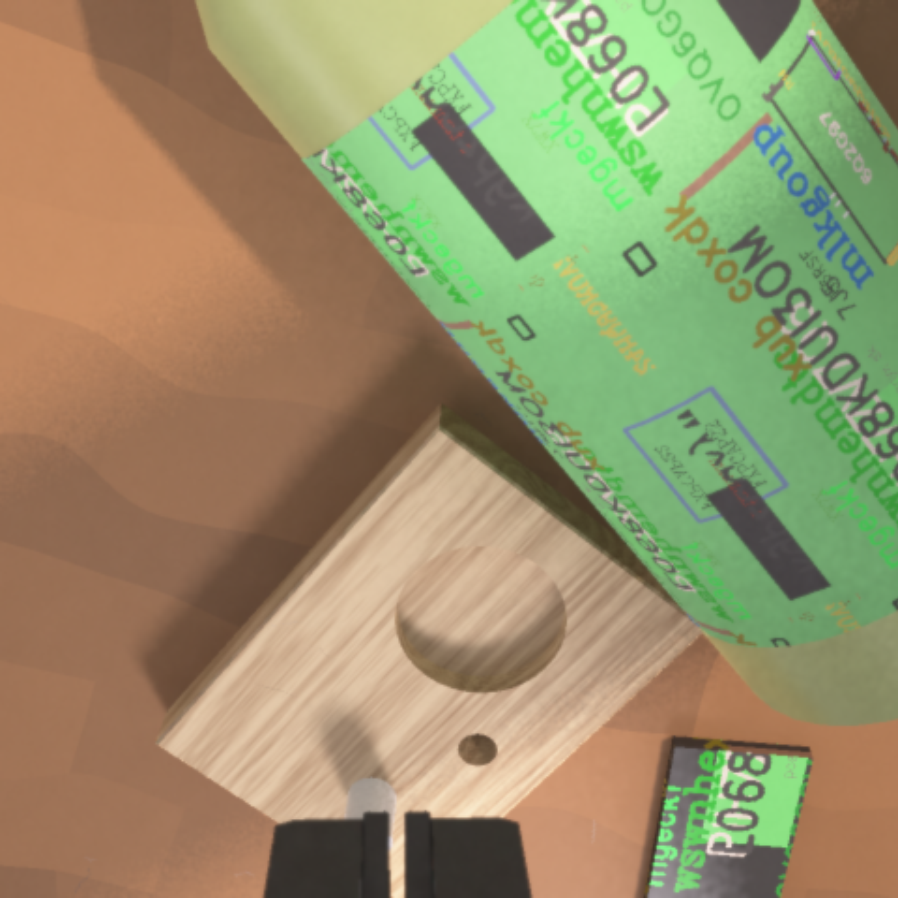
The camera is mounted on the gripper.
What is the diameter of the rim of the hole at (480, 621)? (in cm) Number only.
2.8
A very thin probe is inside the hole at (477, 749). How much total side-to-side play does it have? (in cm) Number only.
0.7
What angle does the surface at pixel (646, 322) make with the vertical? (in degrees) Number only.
79
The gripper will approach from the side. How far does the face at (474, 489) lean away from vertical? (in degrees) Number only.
90
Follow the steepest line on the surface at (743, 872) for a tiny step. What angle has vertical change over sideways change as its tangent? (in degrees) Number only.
0
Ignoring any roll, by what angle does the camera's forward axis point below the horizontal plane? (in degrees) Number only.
65
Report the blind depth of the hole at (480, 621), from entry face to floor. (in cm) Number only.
0.5
